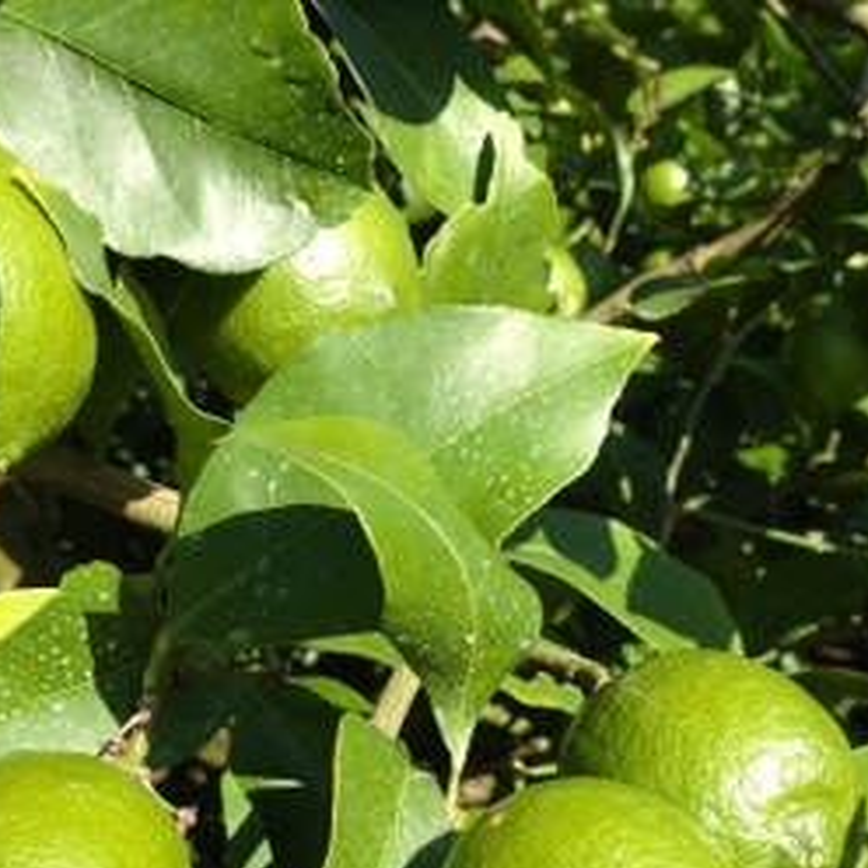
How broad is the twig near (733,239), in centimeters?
0.6 cm

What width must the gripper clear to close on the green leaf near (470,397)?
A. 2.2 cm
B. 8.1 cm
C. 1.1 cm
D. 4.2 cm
D. 4.2 cm

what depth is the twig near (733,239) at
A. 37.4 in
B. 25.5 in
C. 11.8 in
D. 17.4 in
B. 25.5 in

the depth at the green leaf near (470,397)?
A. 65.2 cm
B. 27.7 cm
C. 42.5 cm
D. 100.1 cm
C. 42.5 cm

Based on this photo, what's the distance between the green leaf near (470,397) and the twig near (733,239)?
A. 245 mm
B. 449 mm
A. 245 mm

